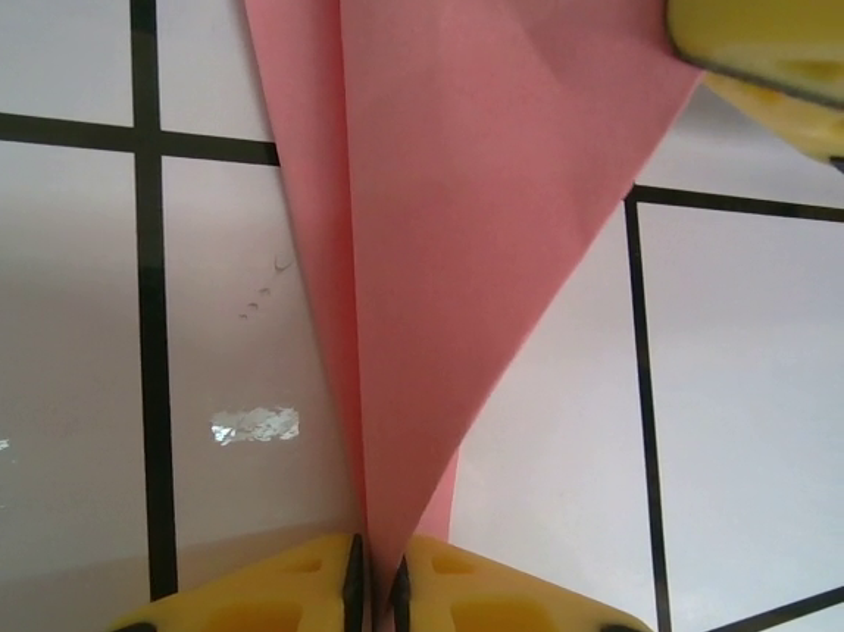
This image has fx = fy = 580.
the paper at (463, 134) left/right of gripper	Right.
gripper advance to level with the paper at (463, 134)	1.7 centimeters.
vertical fingertip jog to the paper at (463, 134) in wrist frame	Up 6.3 centimeters.
